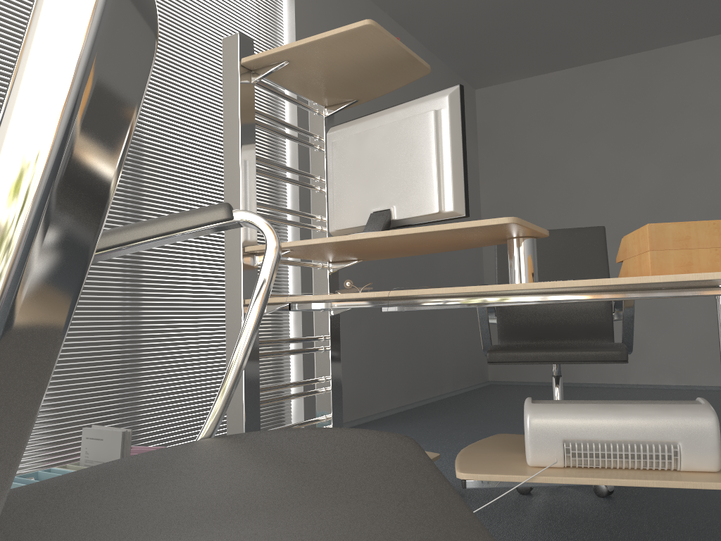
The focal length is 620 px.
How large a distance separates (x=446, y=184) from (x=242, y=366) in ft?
3.84

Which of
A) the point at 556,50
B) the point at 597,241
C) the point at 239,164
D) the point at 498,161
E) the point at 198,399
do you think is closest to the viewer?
the point at 239,164

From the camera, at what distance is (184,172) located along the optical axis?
117 inches

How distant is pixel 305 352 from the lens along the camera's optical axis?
7.15 ft

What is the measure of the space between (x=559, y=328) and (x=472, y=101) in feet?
13.6

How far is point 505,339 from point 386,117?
131 cm

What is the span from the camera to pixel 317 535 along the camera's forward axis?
1.03ft

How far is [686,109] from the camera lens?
541cm

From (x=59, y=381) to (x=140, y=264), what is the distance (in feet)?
1.97

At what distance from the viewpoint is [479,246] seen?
192cm

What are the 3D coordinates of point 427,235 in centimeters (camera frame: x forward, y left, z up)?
(164, -18, 9)

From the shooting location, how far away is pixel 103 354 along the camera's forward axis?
2517mm

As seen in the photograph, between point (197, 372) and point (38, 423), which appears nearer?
point (38, 423)

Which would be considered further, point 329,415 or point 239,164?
point 329,415

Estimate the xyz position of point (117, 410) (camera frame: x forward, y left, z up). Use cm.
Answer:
(256, 100, -57)

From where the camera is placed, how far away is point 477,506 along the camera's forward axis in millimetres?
2180

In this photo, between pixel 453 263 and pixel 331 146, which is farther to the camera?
pixel 453 263

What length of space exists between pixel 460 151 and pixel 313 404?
2255mm

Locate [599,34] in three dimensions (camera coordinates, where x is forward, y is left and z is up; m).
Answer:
(5.23, -2.00, 1.98)

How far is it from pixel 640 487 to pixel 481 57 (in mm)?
4271

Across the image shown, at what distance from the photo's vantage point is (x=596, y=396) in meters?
5.00

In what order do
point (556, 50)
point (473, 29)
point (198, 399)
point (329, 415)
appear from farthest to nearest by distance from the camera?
1. point (556, 50)
2. point (473, 29)
3. point (198, 399)
4. point (329, 415)

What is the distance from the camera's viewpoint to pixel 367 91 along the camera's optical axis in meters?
2.19
